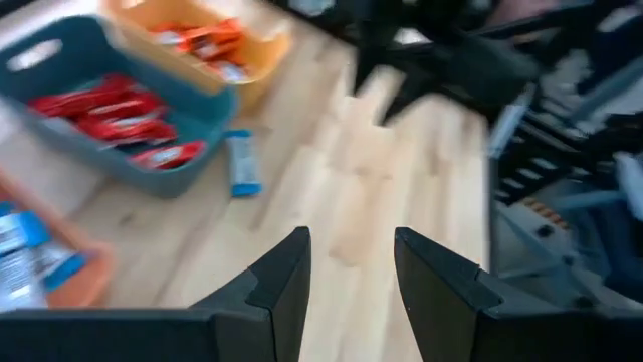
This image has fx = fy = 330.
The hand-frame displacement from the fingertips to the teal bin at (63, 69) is 30.2 cm left, 5.3 cm up and 28.4 cm forward.
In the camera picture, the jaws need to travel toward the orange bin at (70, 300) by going down.
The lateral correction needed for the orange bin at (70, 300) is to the left.
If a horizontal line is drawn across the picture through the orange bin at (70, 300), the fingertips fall above it.
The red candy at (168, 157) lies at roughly 35.9 cm from the camera.
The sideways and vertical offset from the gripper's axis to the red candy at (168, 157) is 18.4 cm left and 3.9 cm down.
